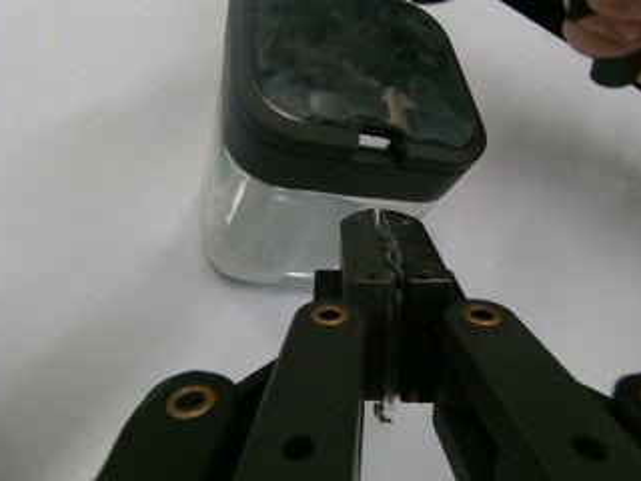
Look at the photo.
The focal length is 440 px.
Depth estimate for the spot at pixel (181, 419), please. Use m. 0.056 m
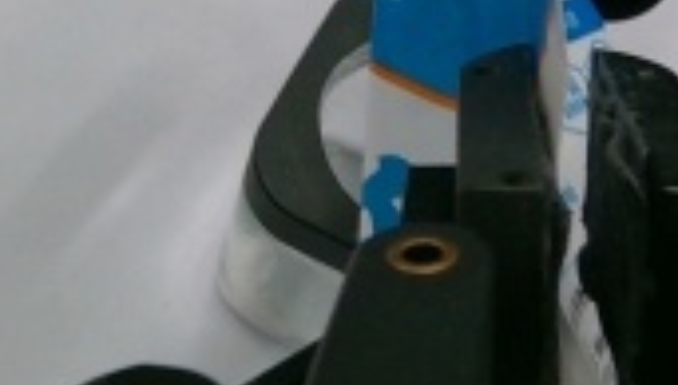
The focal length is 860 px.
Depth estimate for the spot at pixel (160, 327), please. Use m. 0.254 m
